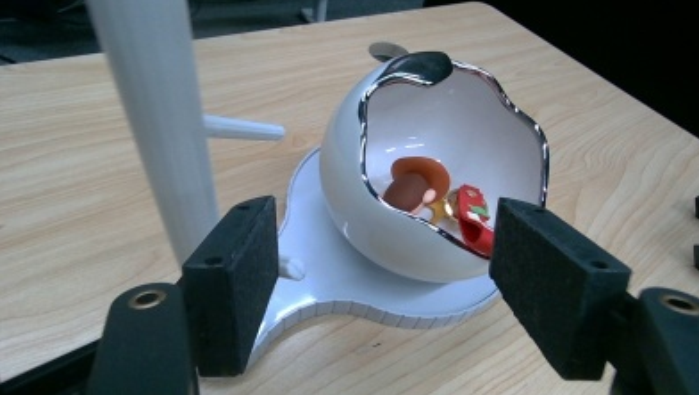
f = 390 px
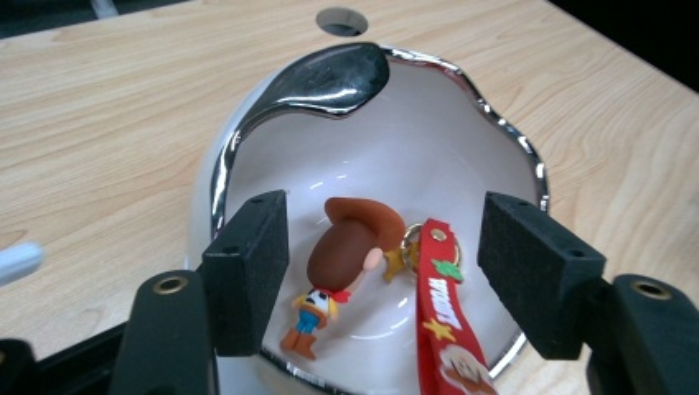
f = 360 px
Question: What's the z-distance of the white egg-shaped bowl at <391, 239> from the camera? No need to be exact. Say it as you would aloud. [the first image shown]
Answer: one hundred eighty-five millimetres

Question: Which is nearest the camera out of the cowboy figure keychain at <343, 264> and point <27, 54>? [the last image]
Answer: the cowboy figure keychain at <343, 264>

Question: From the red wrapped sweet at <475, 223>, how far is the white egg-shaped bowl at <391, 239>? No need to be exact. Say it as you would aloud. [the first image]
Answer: forty-four millimetres

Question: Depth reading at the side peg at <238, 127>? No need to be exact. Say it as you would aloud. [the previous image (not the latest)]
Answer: one hundred thirty-seven millimetres

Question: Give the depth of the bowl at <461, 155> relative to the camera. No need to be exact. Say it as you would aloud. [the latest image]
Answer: one hundred sixty-six millimetres

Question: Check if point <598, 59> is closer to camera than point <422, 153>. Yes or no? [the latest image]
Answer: no

